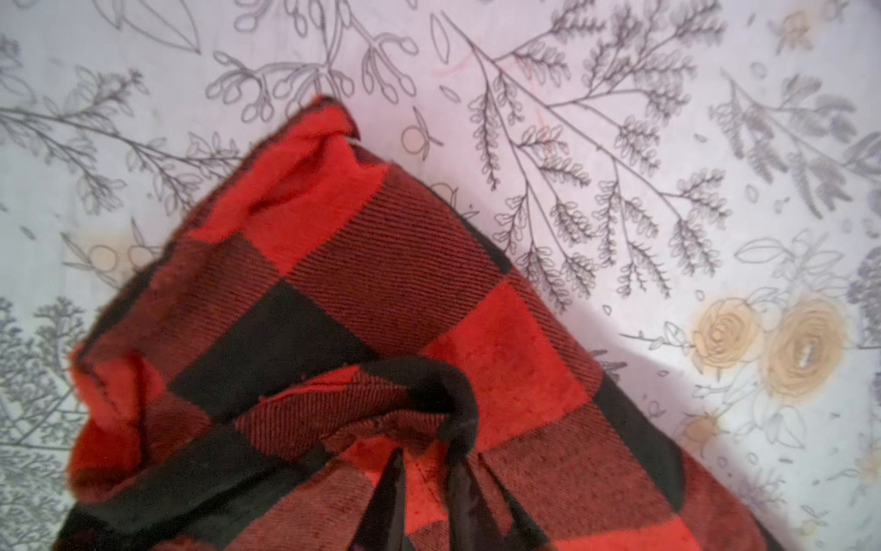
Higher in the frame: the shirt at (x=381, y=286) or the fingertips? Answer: the shirt at (x=381, y=286)
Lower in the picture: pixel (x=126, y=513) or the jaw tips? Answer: pixel (x=126, y=513)
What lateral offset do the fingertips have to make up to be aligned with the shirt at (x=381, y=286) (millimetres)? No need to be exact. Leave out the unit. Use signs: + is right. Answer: -12
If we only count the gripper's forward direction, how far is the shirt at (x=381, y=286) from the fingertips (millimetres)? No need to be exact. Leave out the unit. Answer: 9
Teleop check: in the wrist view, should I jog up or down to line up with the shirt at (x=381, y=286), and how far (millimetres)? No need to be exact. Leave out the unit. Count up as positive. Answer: 53
